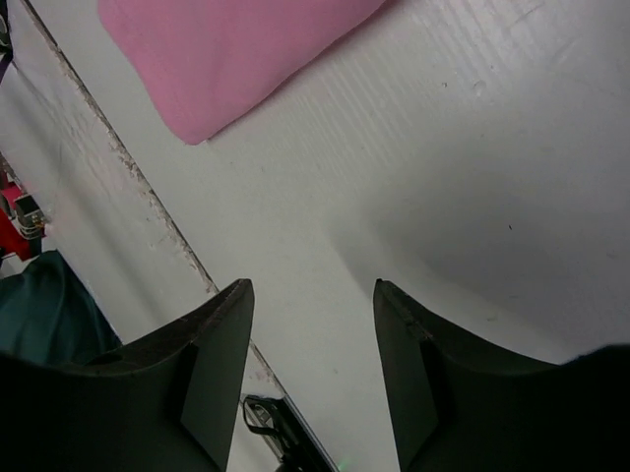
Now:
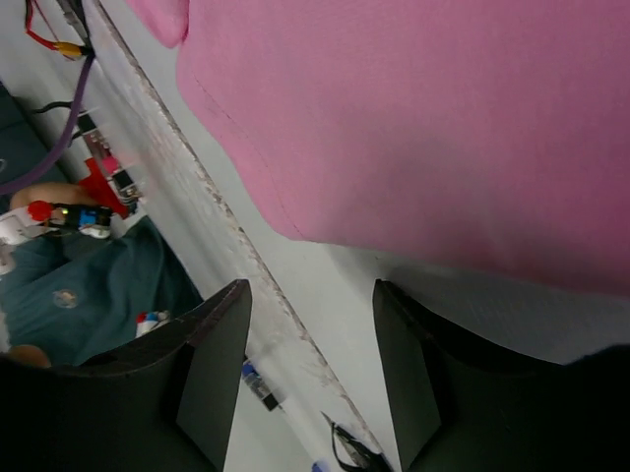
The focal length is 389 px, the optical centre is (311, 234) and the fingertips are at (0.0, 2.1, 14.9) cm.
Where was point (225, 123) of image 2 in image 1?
[135, 38]
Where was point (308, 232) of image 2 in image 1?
[202, 118]
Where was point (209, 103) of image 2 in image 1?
[122, 19]
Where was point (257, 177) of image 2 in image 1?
[159, 89]
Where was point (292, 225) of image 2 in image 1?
[186, 115]
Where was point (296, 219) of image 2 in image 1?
[189, 107]
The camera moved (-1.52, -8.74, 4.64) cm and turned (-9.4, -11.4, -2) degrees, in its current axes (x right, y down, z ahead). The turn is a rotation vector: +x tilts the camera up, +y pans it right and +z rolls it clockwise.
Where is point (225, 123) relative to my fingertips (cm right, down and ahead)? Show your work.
Same point in image 1: (135, 38)
Lens distortion: small
Without the rotation = (135, 38) rotated by (9.4, 11.4, 2) degrees = (217, -38)
Disparity in y = -38 - 123 = -161 px
Pixels from centre = -38 - 234 = -272 px
Depth = (focal length · move down - pixels from centre · move ahead) / disparity = (389 · (-8.74) - (-272) · 4.64) / (-161) = (-3399.86 - (-1262.08)) / (-161) = -2137.78 / (-161) = 13.3 cm
Right of the camera = (x - centre x) · depth / focal length = (225 - 311) · 13.3 / 389 = -2.9 cm
Down from the camera = (y - centre y) · depth / focal length = (123 - 234) · 13.3 / 389 = -3.8 cm
From the fingertips = (right, down, depth) - fingertips = (-2.9, -3.8, 13.3) - (0.0, 2.1, 14.9) = (-2.9, -5.9, -1.6) cm
Is that point where the fingertips would close? no
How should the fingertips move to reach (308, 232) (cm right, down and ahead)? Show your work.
Same point in image 1: (202, 118)
Lens distortion: small
Without the rotation = (202, 118) rotated by (9.4, 11.4, 2) degrees = (283, 47)
Disparity in y = 47 - 232 = -185 px
Pixels from centre = 47 - 234 = -187 px
Depth = (focal length · move down - pixels from centre · move ahead) / disparity = (389 · (-8.74) - (-187) · 4.64) / (-185) = (-3399.86 - (-867.68)) / (-185) = -2532.18 / (-185) = 13.7 cm
Right of the camera = (x - centre x) · depth / focal length = (308 - 311) · 13.7 / 389 = -0.1 cm
Down from the camera = (y - centre y) · depth / focal length = (232 - 234) · 13.7 / 389 = -0.1 cm
From the fingertips = (right, down, depth) - fingertips = (-0.1, -0.1, 13.7) - (0.0, 2.1, 14.9) = (-0.1, -2.2, -1.2) cm
Is that point where the fingertips would close? no
